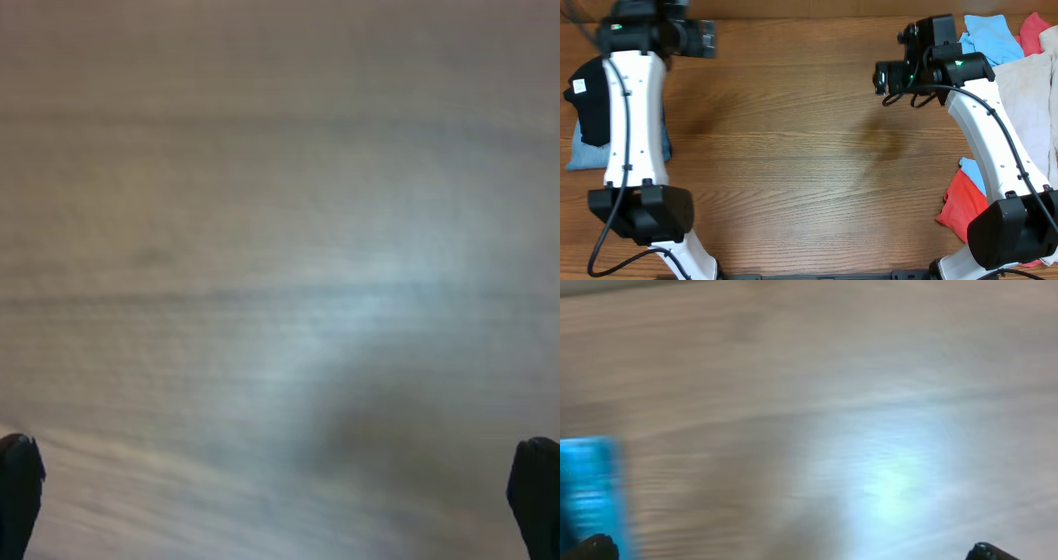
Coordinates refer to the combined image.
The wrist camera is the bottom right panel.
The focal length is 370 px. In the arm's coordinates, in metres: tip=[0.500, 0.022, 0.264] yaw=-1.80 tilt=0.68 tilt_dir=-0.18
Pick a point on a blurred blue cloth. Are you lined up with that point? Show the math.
Blurred blue cloth: pixel (579, 503)
Where the gripper would land, going straight down: (802, 520)
Error right in the picture ≈ -0.197 m
Error up in the picture ≈ 0.014 m
Picture right, in the arm's axes = (cos(yaw), sin(yaw)) = (cos(-1.80), sin(-1.80)) = (-0.227, -0.974)
Picture up, in the arm's axes = (-sin(yaw), cos(yaw)) = (0.974, -0.227)
Move = error right · picture right + error up · picture up = -0.197 · (-0.227, -0.974) + 0.014 · (0.974, -0.227) = (0.058, 0.189) m
Goal = tip + move = (0.500, 0.022) + (0.058, 0.189) = (0.558, 0.211) m
Distance to move = √(0.058² + 0.189²) = 0.198 m
Lined up (within 0.02 m)? 0.198 ≥ 0.02, so no
